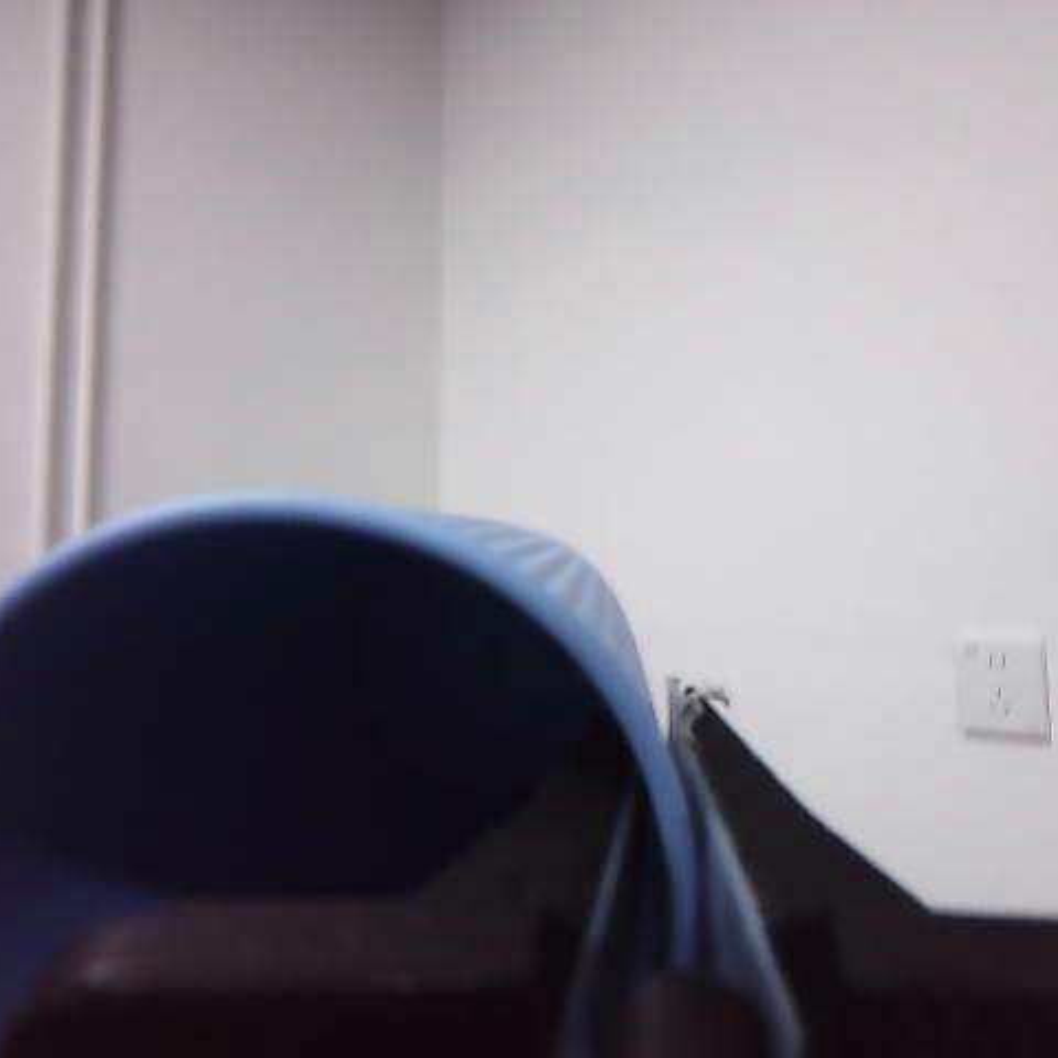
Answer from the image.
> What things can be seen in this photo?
A blue curved object with a dark opening, dark surfaces in the foreground, pale walls, a white wall outlet and vertical pipe-like strips on the left.
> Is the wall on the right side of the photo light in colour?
Yes, it is whitish.
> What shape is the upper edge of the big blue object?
A rounded arch
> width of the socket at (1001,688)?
8.8 cm
